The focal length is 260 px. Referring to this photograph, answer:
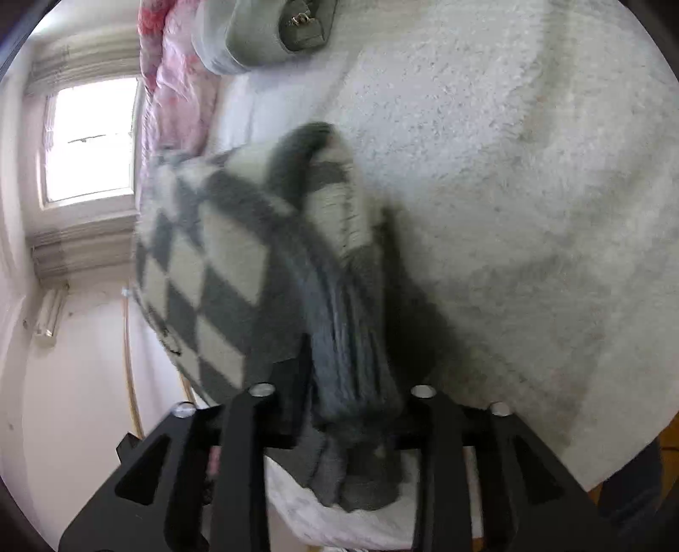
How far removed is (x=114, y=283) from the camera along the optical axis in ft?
8.097

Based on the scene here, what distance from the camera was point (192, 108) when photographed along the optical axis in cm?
46.6

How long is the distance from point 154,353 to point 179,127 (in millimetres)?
2219

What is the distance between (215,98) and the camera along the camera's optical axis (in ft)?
1.504

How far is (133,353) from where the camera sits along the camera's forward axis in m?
1.800

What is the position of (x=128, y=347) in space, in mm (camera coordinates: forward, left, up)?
(1584, 1743, -581)

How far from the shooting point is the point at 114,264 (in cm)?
241.1

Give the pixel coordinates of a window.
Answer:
(88,140)

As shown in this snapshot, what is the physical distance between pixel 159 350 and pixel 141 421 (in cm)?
85.3

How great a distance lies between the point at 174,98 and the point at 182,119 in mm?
86

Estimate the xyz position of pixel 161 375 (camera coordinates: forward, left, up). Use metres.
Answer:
(1.766, 1.532, -0.850)

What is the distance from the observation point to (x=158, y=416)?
143.4 centimetres

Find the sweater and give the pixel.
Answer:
(221,254)

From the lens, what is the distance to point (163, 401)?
157.1cm

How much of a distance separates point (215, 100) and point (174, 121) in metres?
0.155

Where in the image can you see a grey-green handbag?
[279,30]

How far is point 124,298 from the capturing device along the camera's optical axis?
2.006 metres
